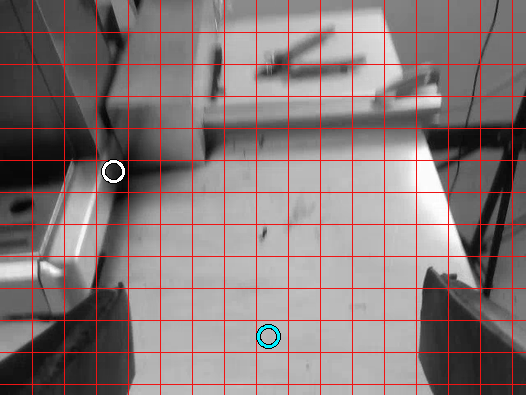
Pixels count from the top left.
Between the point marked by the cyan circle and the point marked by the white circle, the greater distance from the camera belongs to the point marked by the white circle.
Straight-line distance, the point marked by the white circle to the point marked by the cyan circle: 22 cm.
